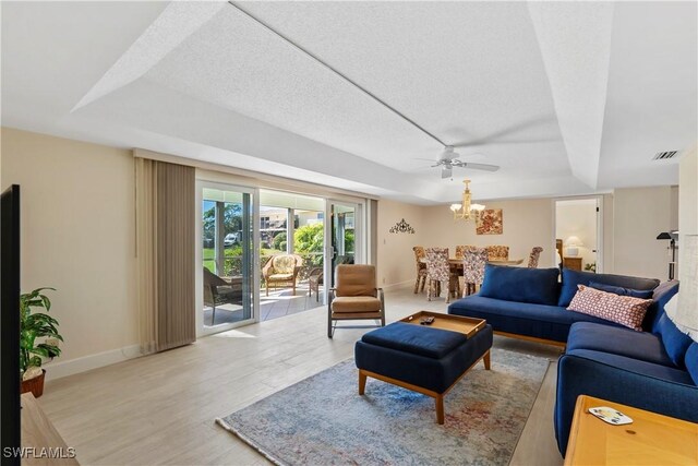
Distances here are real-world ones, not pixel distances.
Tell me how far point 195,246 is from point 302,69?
2638 millimetres

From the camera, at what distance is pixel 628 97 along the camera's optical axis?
2010 millimetres

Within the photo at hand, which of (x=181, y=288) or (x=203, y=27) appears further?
(x=181, y=288)

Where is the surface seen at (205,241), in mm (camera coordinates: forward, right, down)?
(4234, -1826, 111)

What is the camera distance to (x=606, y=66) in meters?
1.61

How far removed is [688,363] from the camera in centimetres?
188

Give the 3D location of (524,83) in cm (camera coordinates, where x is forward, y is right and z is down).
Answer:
(254, 134, -114)

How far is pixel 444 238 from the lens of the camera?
848cm

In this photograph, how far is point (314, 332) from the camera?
4.39 meters

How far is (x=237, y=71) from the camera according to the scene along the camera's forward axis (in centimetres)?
240

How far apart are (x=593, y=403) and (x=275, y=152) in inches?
136

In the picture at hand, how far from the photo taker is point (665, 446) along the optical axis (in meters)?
1.08

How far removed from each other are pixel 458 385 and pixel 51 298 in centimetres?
359

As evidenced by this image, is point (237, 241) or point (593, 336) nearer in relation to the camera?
point (593, 336)

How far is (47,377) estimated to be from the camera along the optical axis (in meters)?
2.90

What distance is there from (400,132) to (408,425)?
288 cm

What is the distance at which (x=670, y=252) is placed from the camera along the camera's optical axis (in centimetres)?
555

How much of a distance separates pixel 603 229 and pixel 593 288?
4049mm

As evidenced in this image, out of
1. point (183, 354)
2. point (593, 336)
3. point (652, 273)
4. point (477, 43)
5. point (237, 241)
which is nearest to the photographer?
point (477, 43)

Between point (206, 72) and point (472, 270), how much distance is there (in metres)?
5.36

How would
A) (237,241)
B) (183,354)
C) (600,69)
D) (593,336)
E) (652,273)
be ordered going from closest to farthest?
1. (600,69)
2. (593,336)
3. (183,354)
4. (237,241)
5. (652,273)

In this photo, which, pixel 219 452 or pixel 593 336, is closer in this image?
pixel 219 452

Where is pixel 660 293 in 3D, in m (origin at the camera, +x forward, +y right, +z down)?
(3.00, 2.81, 0.54)
